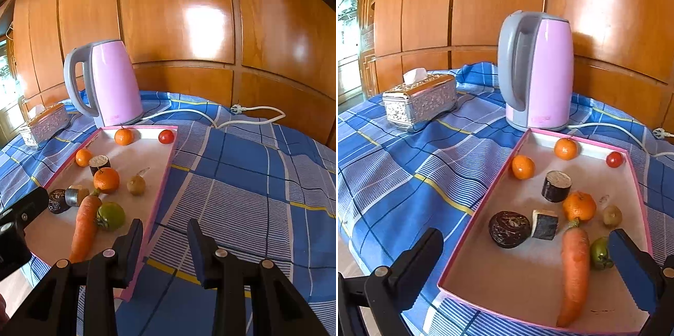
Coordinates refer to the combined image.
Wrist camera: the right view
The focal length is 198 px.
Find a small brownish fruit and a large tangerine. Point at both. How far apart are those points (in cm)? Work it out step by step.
Small brownish fruit: at (612, 215), depth ≈ 21.6 cm
Large tangerine: at (579, 206), depth ≈ 21.1 cm
Offset in the image plane ≈ 4.7 cm
Depth offset = 21.6 - 21.1 = 0.5 cm
Distance = √(offset in the image plane² + depth offset²) = √(4.7² + 0.5²) = 4.7 cm
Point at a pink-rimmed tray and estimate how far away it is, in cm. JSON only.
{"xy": [482, 204], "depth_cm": 20.6}
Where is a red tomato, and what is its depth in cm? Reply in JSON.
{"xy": [614, 160], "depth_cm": 31.5}
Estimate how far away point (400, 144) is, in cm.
34.8
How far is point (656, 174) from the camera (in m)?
0.327
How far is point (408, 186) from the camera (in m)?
0.257
